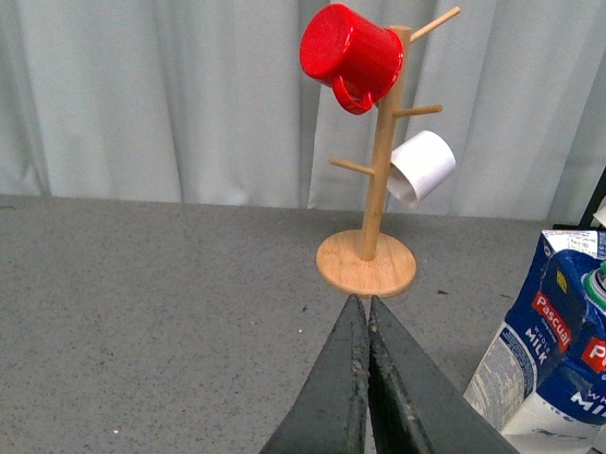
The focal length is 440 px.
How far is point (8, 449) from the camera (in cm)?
34.6
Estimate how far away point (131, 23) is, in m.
0.537
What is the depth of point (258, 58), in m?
0.561
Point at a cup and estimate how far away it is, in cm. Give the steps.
Position in the image: (351, 54)
Opposite edges: (313, 18), (389, 89)
Apparent size = sqrt((389 - 313)^2 + (89 - 18)^2) = 104 px
Real size: about 9.4 cm
Depth = focal length * real size / apparent size = 440 * 9.4 / 104 = 39.8 cm
